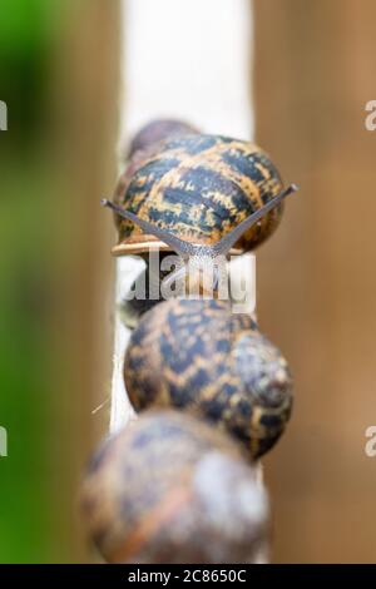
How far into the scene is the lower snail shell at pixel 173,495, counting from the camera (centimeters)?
Looks like 20.9cm.
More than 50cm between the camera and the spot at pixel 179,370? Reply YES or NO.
NO
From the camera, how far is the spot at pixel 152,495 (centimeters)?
Maybe 20.9cm.
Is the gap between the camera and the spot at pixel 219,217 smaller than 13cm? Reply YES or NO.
NO
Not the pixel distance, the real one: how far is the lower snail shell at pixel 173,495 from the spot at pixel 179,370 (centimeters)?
I'd say 3.6cm.
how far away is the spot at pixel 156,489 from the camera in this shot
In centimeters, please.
Looks like 20.9cm.
